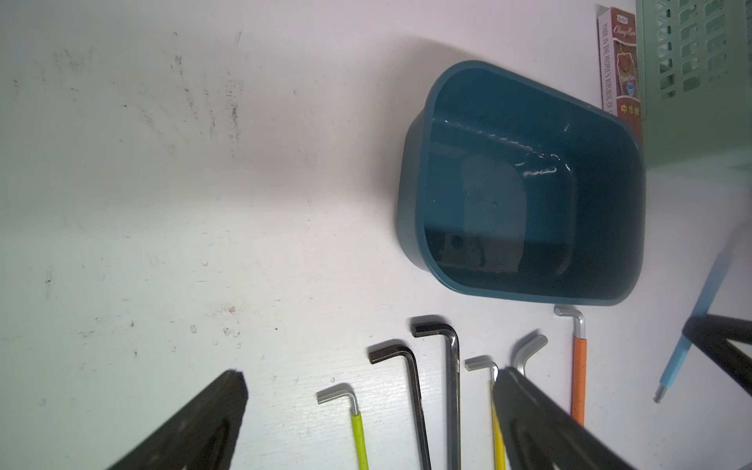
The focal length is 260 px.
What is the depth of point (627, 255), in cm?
25.5
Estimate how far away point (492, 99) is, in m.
0.229
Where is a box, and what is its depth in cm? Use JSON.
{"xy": [617, 23], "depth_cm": 33.6}
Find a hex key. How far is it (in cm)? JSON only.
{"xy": [398, 349], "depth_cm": 23.2}
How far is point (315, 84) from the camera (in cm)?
22.5
